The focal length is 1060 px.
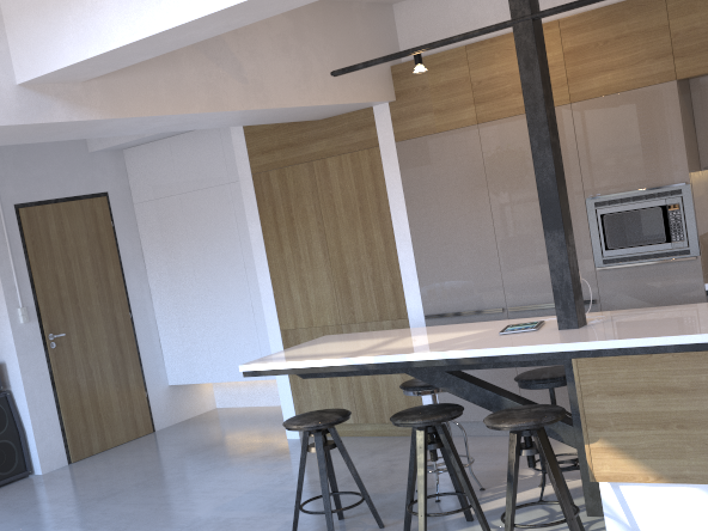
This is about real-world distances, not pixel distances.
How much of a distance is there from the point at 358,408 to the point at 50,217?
9.86 ft

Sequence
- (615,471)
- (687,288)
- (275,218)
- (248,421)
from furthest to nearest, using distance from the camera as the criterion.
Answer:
1. (248,421)
2. (275,218)
3. (687,288)
4. (615,471)

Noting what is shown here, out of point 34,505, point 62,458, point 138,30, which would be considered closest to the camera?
point 138,30

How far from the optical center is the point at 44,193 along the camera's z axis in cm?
845

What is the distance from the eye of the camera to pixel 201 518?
20.1 ft

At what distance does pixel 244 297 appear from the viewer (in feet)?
28.5

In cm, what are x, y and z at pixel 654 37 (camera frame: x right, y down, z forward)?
(162, -123, 604)

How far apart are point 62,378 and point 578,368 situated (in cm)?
499

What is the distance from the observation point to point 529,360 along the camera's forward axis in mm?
4768

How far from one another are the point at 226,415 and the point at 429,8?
13.6 feet

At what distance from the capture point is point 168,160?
893 cm

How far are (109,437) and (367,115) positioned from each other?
3584 mm

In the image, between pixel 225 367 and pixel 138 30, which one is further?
pixel 225 367

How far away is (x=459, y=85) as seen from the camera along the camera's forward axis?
6.72 metres

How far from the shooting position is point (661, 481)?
14.8 feet

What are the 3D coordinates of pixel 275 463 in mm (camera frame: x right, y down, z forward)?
(-535, 1360, 7205)

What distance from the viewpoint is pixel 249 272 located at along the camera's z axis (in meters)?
8.61

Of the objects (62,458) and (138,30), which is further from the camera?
(62,458)

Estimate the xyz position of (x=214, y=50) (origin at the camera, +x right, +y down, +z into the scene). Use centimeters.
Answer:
(-73, -112, 559)

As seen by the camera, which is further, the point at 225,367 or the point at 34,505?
the point at 225,367

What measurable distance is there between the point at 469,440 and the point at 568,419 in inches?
73.9

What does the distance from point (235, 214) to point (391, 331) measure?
9.62 feet

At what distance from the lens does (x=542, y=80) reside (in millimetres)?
4932
